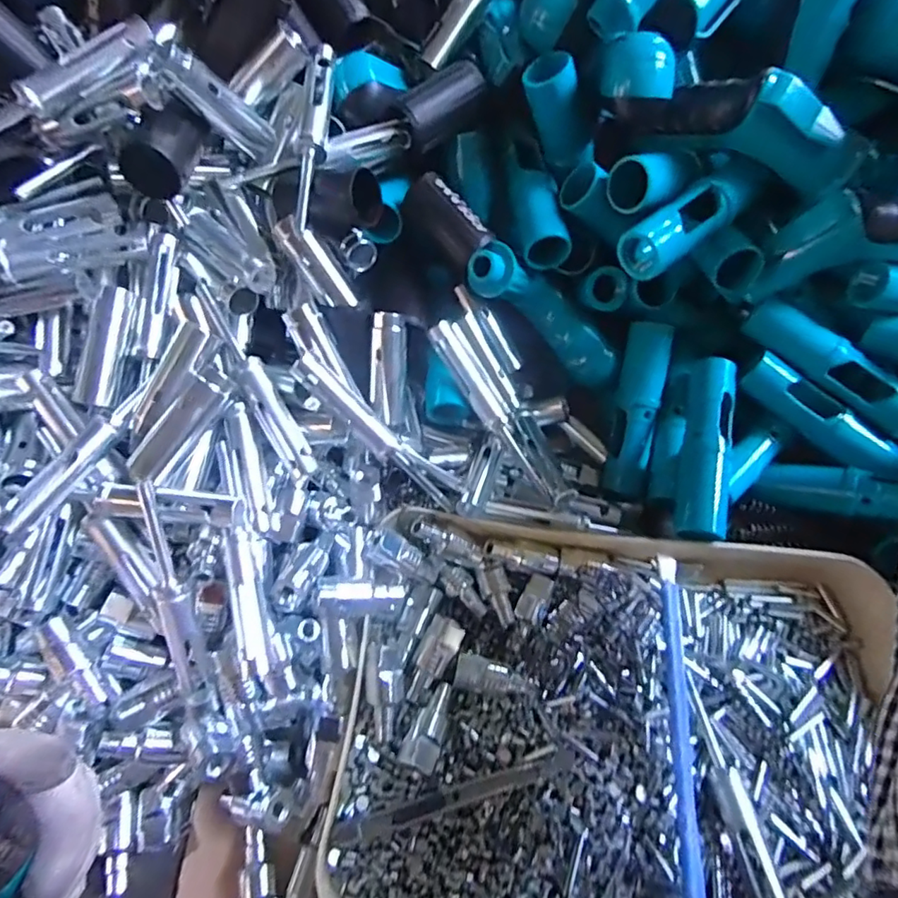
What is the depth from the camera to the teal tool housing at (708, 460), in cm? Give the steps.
Edges: (710, 356), (699, 540)
Physical span parallel to the image plane ~ 11.8 cm
Span in pixels = sqrt((710 - 699)**2 + (540 - 356)**2) = 184 px
Focal length ~ 550 px
Depth = focal length * physical span / span in pixels = 550 * 11.8 / 184 = 35.3 cm
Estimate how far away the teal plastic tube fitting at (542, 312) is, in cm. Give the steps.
Edges: (473, 253), (611, 378)
Physical span parallel to the image plane ~ 12.7 cm
Span in pixels = sqrt((611 - 473)**2 + (378 - 253)**2) = 186 px
Depth = focal length * physical span / span in pixels = 550 * 12.7 / 186 = 37.6 cm
